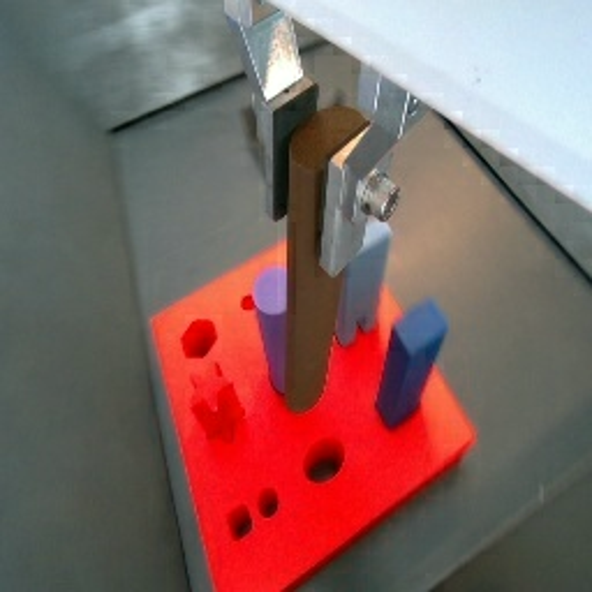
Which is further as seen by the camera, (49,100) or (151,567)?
(49,100)

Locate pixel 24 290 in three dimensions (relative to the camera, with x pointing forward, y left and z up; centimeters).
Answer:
(34.9, 25.8, 0.6)

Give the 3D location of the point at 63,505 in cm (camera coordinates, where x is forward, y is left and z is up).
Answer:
(27.8, 17.5, -12.0)

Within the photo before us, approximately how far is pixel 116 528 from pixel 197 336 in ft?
0.496

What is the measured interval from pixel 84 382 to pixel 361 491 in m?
0.265

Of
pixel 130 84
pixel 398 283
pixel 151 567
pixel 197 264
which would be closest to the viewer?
pixel 151 567

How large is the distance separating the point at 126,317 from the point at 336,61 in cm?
50.1

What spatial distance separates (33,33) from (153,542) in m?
0.613

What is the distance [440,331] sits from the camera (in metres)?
0.236

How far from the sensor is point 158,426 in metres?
0.379

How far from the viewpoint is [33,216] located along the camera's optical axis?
40.3 cm

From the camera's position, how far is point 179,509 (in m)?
0.343

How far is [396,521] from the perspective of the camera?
0.324 m

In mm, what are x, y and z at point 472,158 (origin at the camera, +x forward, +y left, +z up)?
(519, -266, 152)

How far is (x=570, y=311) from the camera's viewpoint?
15.81 inches

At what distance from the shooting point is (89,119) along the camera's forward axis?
0.588m

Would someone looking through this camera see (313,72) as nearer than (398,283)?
No

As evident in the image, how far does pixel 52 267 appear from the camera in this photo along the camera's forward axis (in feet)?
1.265

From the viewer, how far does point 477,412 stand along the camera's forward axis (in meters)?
0.360

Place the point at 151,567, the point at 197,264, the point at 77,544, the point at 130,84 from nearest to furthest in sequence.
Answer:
the point at 77,544, the point at 151,567, the point at 197,264, the point at 130,84

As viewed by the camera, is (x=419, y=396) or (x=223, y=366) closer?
(x=419, y=396)

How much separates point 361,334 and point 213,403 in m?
0.153

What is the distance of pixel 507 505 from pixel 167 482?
0.316 m
